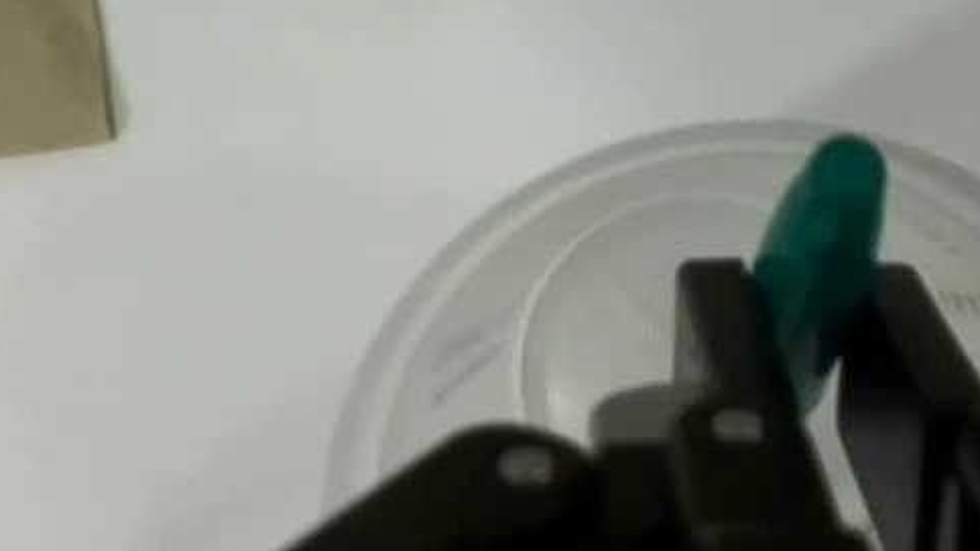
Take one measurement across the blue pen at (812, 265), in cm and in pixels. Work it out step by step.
Real size ≈ 1.3 cm
Edges: (763, 240), (870, 294)
Size in the image = √((870 − 763)² + (294 − 240)²) = 120 px
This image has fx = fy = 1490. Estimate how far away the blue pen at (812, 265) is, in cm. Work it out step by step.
Distance from the camera = focal length × real size ÷ size in the image = 1490 × 1.3 ÷ 120 = 16.1 cm
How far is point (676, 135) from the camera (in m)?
0.27
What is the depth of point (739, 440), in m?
0.12
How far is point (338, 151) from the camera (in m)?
0.27
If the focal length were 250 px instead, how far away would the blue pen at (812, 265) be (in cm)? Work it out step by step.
Distance from the camera = focal length × real size ÷ size in the image = 250 × 1.3 ÷ 120 = 2.7 cm
